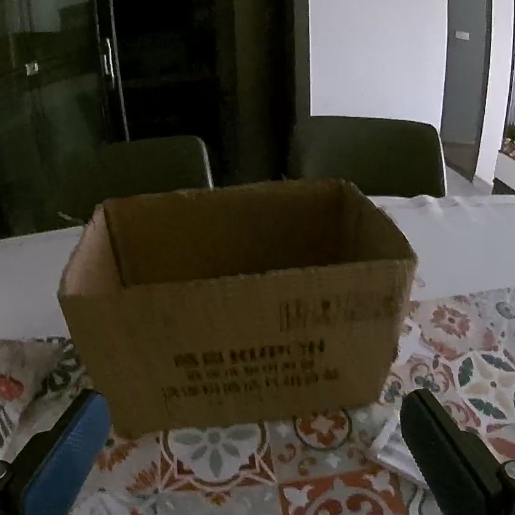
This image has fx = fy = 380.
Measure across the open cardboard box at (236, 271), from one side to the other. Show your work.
Physical size ≈ 20.3 cm
Opposite edges: (226, 187), (255, 422)
Size in pixels = √((255 − 226)² + (422 − 187)²) = 237 px
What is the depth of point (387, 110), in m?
1.34
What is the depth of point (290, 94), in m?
1.32
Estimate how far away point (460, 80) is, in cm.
259.6
